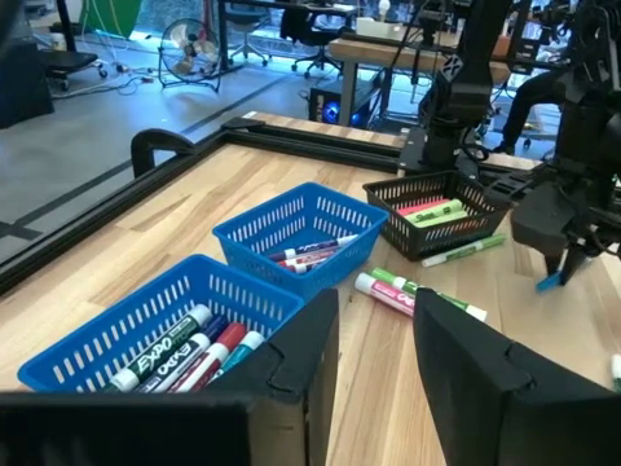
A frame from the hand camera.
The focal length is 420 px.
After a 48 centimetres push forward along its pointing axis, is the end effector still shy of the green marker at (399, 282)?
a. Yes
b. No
b
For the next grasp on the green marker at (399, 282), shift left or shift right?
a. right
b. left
a
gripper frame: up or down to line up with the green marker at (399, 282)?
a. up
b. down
b
